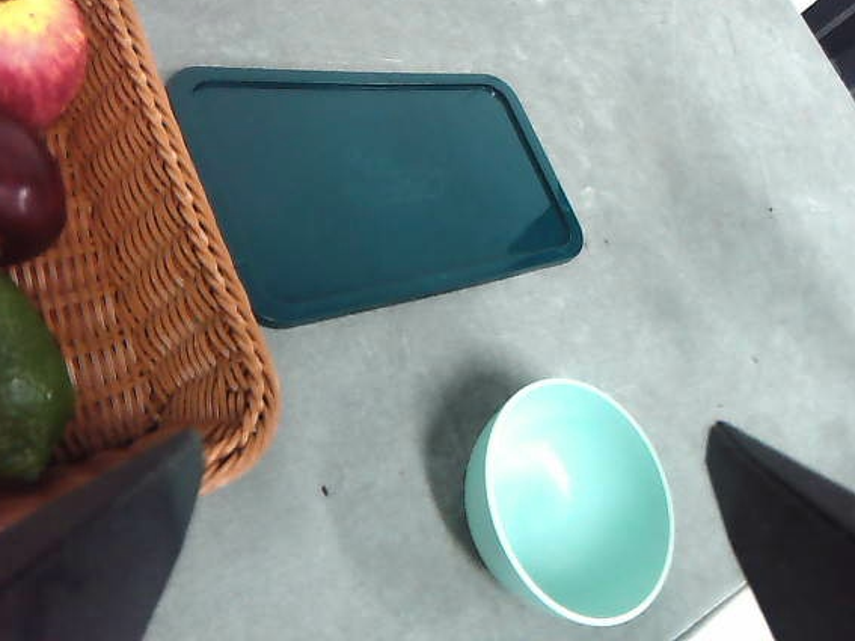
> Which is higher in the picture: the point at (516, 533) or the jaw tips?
the jaw tips
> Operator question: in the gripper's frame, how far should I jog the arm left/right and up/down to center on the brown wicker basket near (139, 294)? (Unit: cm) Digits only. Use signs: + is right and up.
(-14.3, -4.2)
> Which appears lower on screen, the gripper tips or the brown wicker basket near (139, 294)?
the gripper tips
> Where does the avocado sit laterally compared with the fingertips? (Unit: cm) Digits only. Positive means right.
-15.5
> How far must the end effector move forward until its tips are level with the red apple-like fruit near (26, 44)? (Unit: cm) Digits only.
18.6
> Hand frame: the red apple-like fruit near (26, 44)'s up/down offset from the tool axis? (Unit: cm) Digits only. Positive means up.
6.3
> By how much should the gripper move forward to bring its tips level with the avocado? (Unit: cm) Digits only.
10.8
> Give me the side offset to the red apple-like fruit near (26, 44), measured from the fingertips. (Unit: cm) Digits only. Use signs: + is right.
-17.4
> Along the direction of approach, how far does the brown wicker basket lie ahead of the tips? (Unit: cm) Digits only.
17.9
